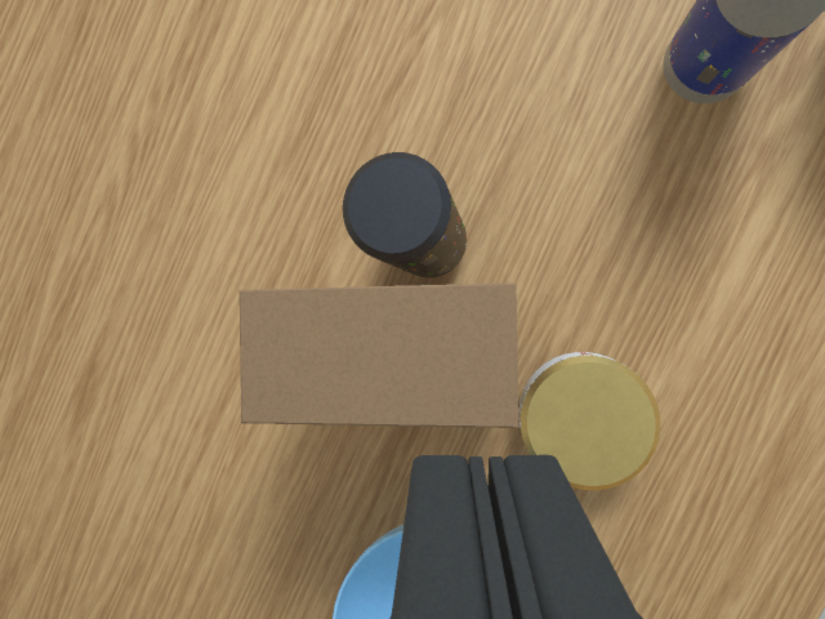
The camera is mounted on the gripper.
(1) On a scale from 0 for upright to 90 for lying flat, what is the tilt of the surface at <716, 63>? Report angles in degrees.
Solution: 0
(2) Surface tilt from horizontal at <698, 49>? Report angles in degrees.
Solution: 90
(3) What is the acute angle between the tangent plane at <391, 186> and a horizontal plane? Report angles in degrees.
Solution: 0
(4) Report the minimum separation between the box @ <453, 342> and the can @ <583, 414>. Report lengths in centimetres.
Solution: 1
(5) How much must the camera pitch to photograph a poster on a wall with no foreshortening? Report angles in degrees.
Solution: 81
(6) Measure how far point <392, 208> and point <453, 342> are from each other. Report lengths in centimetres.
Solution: 7
